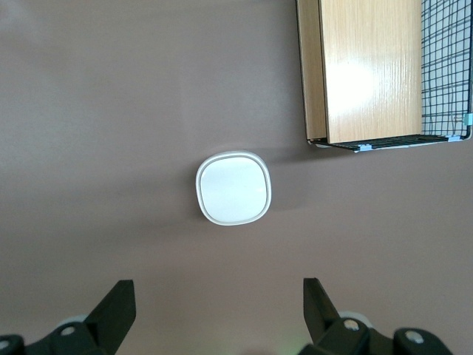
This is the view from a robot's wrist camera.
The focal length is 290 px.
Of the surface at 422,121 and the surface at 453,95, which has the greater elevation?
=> The surface at 453,95
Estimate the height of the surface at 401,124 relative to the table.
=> 16.3 cm
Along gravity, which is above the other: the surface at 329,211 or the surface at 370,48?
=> The surface at 370,48
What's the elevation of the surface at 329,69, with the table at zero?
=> 16.4 cm
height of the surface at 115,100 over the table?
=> 0.0 cm
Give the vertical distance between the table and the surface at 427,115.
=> 17.5 cm
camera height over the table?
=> 63.6 cm
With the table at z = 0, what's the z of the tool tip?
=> 49.2 cm
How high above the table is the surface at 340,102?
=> 16.3 cm
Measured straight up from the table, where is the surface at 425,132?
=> 17.2 cm
